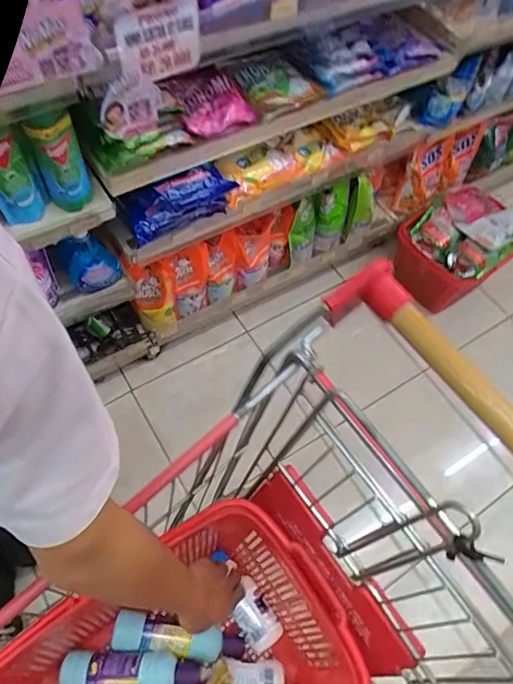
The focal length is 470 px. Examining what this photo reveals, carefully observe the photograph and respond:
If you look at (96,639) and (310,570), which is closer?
(310,570)

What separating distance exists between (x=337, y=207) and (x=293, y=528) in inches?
45.02

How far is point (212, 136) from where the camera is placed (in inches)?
37.84

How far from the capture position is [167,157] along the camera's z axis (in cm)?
98.7

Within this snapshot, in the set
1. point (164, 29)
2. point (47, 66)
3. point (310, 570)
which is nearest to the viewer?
point (310, 570)

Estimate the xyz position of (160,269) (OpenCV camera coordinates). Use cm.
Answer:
(-24.6, -18.6, 121.7)

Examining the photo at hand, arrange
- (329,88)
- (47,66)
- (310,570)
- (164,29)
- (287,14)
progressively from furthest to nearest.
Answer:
1. (329,88)
2. (287,14)
3. (164,29)
4. (47,66)
5. (310,570)

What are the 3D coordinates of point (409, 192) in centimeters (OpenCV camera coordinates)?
(53.4, -52.3, 166.4)

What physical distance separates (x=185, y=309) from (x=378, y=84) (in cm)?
79.7

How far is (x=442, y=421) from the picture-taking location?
1591 millimetres

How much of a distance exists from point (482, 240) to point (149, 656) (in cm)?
144.1

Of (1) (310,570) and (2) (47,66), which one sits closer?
(1) (310,570)

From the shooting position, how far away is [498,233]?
5.051ft

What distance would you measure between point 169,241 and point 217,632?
801 mm

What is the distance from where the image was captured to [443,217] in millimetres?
1623

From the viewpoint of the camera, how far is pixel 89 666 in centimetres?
66.3

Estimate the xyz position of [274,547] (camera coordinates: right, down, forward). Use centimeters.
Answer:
(2.4, 27.4, 63.5)

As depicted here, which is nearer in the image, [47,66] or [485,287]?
[47,66]

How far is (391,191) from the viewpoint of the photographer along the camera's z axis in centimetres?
175.9

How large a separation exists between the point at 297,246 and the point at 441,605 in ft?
3.447

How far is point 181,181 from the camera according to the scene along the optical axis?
3.426 ft

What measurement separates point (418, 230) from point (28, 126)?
123.8cm

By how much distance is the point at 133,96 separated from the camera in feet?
2.359
